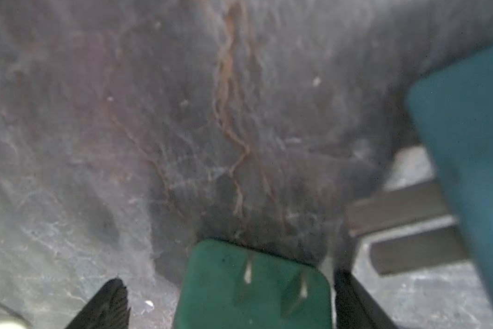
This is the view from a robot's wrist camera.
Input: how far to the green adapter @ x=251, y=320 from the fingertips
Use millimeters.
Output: 13 mm.
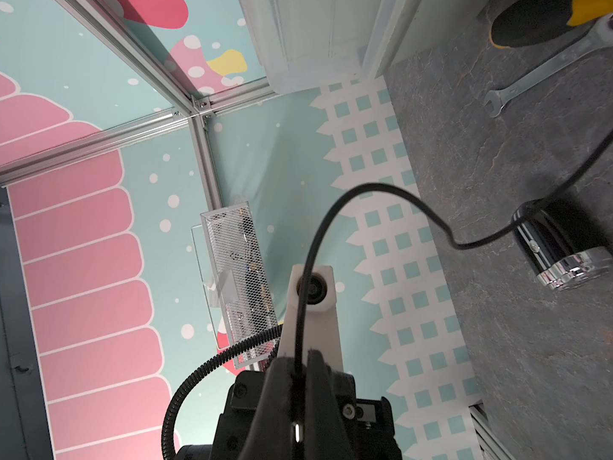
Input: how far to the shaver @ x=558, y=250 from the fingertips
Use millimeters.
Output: 247 mm.
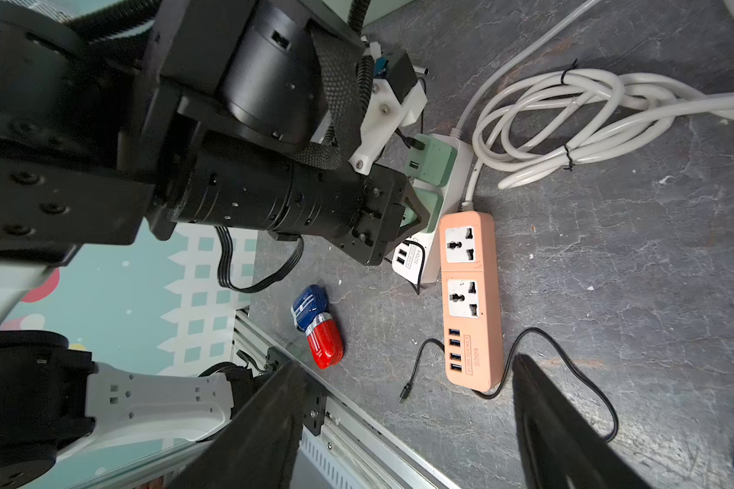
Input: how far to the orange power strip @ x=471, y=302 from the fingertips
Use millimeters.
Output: 202 mm.
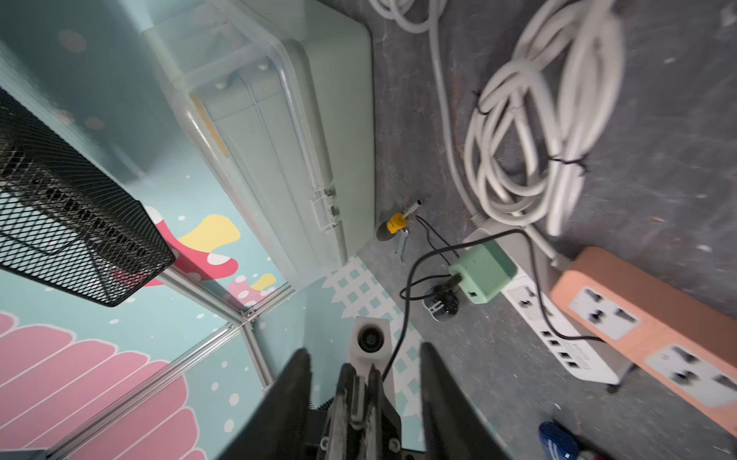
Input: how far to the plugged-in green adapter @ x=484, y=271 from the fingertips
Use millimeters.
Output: 176 mm.
